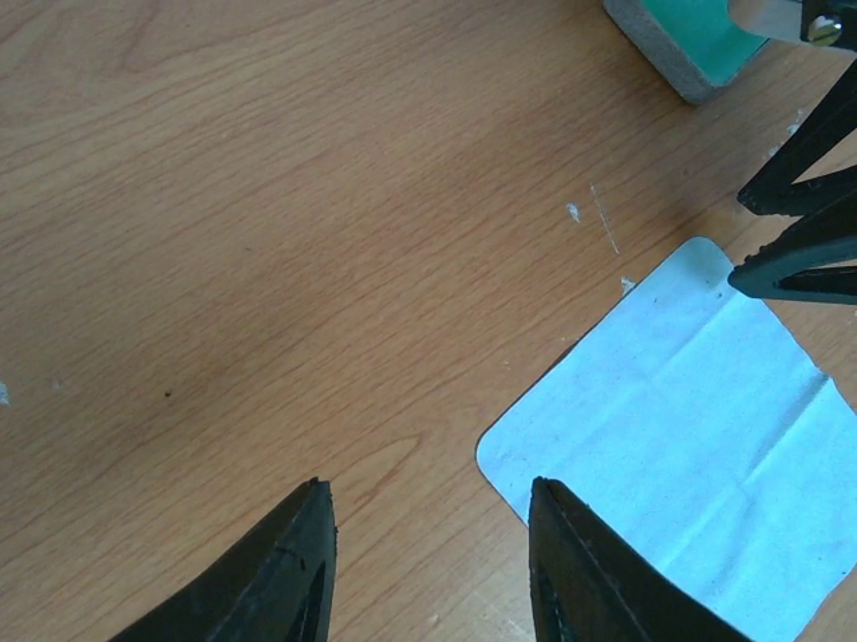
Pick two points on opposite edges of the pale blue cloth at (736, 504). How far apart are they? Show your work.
Physical span ≈ 13.8 cm
Edges: (580, 342), (825, 595)
Apparent span = √((825 − 580)² + (595 − 342)²) = 352 px
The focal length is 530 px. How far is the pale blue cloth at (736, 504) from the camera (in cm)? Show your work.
Distance from the camera = focal length × physical span / apparent span = 530 × 13.8 / 352 = 20.8 cm
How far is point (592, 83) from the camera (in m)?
0.215
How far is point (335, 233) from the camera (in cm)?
18.7
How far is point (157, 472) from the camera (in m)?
0.166
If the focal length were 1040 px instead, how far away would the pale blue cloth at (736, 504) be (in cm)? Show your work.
Distance from the camera = focal length × physical span / apparent span = 1040 × 13.8 / 352 = 40.8 cm
